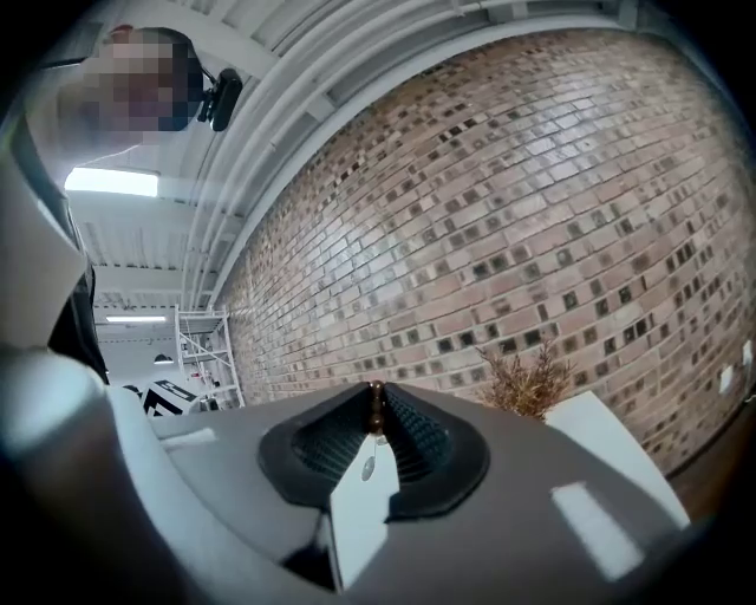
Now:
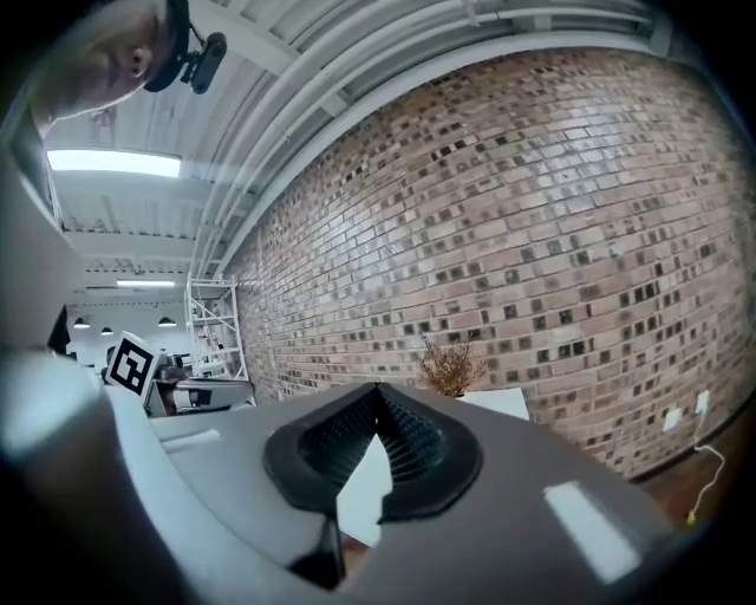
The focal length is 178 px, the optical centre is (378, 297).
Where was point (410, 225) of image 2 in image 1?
[428, 214]
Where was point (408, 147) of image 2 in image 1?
[410, 133]
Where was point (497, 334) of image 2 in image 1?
[560, 332]
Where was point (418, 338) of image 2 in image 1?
[460, 355]
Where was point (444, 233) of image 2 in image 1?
[474, 217]
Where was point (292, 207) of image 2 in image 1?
[281, 221]
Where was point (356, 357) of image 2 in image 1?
hidden
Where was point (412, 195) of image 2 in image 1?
[425, 180]
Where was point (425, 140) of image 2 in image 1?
[429, 123]
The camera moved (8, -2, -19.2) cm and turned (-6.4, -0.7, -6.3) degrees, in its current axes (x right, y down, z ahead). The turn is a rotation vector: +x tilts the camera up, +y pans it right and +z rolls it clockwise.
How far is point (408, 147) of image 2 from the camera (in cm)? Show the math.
In image 1: (410, 133)
Lens distortion: too large to triangulate
Depth ≈ 73.1 cm
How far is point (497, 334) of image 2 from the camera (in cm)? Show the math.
In image 1: (560, 332)
Lens distortion: too large to triangulate
Depth ≈ 56.9 cm
